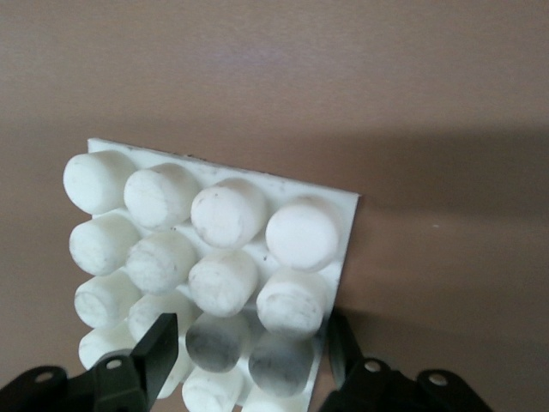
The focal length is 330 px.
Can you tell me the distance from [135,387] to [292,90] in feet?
0.370

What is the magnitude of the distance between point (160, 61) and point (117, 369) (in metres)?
0.119

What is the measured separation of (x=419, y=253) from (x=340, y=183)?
0.041 meters

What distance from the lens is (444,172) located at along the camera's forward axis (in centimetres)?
11.9

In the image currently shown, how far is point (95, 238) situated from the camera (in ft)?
0.483

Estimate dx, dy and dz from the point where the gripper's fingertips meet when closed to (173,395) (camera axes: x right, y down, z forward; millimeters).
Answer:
(-50, 51, 30)

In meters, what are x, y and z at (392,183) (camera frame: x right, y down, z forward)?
(0.044, -0.009, 0.126)

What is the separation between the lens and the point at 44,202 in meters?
0.181

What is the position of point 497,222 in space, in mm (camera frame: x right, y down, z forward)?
(80, 6, 119)

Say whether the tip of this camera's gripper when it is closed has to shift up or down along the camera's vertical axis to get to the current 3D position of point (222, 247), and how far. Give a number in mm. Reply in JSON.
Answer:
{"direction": "up", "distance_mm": 44}

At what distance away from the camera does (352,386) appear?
3.89 inches

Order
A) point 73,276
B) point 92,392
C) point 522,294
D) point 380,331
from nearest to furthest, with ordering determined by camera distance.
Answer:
1. point 92,392
2. point 522,294
3. point 380,331
4. point 73,276

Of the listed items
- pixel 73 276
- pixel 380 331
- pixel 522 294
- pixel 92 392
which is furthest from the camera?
pixel 73 276

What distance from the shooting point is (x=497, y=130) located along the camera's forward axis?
111 mm

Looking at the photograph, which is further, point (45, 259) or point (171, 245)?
point (45, 259)

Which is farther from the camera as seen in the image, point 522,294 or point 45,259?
point 45,259

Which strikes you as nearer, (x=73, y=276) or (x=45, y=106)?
(x=45, y=106)

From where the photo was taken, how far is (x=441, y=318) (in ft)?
0.442

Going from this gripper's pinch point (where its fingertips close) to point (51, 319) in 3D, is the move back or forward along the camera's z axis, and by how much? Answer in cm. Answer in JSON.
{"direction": "forward", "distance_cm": 4.5}

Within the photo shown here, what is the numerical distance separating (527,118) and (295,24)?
8.4 centimetres

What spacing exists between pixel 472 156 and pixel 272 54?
0.266ft

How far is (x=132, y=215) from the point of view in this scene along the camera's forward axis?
143mm

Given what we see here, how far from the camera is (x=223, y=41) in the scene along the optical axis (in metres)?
0.128

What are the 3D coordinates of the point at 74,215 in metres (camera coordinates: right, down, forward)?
(-0.109, 0.004, 0.178)

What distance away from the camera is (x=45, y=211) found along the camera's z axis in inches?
7.20

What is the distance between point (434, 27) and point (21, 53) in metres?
0.181

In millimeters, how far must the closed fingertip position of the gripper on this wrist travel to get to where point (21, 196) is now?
149
